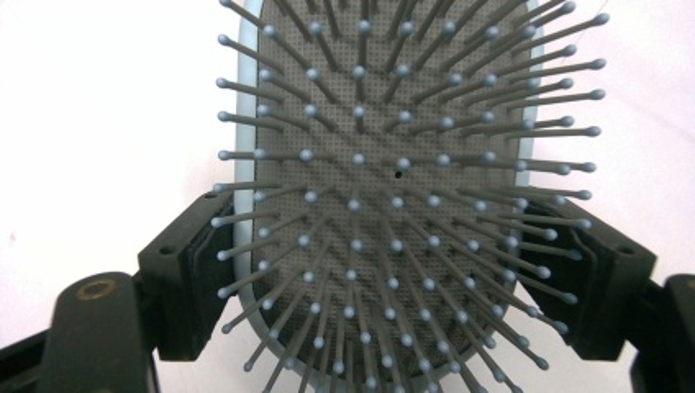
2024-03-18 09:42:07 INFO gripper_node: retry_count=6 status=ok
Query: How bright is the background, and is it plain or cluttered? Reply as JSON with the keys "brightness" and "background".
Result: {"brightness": "bright", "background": "plain"}
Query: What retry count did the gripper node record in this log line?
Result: The gripper node recorded a retry count of 6.
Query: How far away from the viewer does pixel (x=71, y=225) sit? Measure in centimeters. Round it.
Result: 17 centimeters
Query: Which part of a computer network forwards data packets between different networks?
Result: A router.
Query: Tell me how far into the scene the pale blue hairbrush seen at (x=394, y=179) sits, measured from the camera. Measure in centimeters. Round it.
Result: 9 centimeters
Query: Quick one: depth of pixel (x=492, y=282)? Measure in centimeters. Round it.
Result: 8 centimeters
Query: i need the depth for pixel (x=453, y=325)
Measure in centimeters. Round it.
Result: 9 centimeters
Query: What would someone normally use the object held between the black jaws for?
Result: It is normally used for brushing and detangling hair.
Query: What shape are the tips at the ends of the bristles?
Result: Small and round, like little balls.
